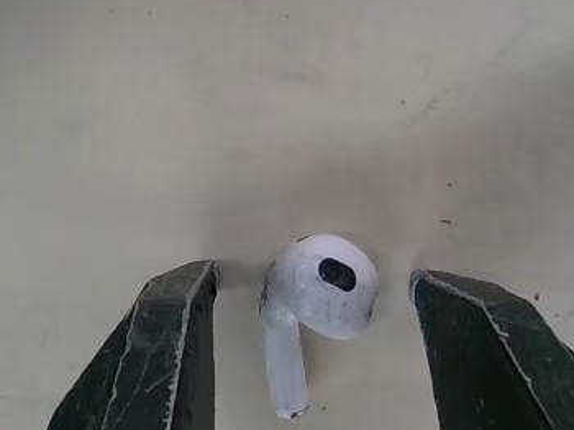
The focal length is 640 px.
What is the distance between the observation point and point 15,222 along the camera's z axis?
9.9 centimetres

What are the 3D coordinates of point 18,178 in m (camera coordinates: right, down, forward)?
(-0.041, -0.006, 0.097)

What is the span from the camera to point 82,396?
0.215 feet

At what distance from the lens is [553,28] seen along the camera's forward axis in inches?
3.57

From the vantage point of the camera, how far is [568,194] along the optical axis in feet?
0.318

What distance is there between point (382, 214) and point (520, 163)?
22mm

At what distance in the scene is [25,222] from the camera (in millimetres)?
99

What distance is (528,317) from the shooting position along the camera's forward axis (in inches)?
3.03

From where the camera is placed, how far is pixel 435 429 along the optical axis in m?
0.100

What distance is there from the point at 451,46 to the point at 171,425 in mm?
64

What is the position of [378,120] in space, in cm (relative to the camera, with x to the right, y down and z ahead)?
(1.3, -1.4, 9.5)

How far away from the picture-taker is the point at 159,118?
0.095 metres

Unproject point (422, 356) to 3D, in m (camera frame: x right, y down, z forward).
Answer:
(0.021, 0.022, 0.100)

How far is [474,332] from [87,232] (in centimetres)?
5.8

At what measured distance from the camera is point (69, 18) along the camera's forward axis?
9.3 centimetres

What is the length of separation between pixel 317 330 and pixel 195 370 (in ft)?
0.099

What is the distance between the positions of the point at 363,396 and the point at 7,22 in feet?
0.256
